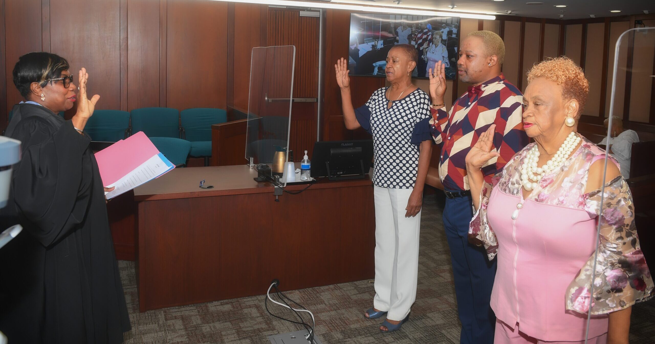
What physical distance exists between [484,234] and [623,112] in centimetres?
72

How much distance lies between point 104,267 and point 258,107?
1741 mm

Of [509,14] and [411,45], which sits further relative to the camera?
[509,14]

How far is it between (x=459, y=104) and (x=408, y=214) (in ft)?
2.53

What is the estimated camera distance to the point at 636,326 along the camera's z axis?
3166 mm

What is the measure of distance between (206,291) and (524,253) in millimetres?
2450

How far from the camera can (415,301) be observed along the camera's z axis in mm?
3617

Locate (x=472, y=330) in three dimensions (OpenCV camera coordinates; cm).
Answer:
(75, 82, 262)

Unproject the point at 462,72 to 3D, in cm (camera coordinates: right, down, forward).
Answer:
(65, -48, 246)

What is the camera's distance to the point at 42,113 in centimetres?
203

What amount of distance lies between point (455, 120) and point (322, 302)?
1707mm

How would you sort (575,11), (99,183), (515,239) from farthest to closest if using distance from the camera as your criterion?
(575,11)
(99,183)
(515,239)

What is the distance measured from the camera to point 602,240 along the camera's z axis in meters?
1.36

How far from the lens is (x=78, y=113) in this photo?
93.7 inches

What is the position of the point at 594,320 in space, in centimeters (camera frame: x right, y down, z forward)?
(76, 42, 146)

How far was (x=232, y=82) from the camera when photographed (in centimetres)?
769

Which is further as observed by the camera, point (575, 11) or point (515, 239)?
point (575, 11)

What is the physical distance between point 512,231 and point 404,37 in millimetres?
7155

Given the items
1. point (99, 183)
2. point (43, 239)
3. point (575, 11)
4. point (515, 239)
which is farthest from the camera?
point (575, 11)

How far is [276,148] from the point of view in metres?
3.47

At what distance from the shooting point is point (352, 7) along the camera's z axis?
4.67 meters

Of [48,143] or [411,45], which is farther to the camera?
[411,45]

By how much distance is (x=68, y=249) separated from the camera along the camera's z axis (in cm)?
204
